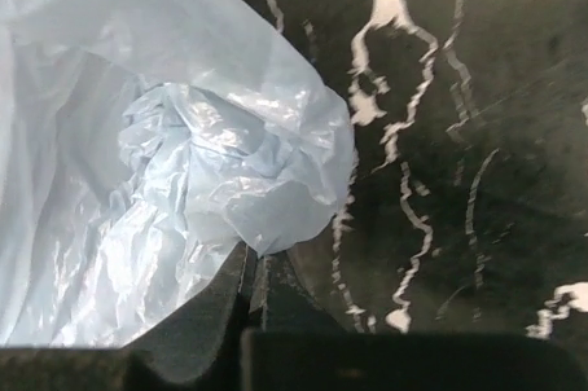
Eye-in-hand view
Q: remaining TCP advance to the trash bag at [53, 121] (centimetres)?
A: 5.4 centimetres from the fingertips.
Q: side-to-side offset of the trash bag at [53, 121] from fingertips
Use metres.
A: Maybe 0.068 metres to the left.
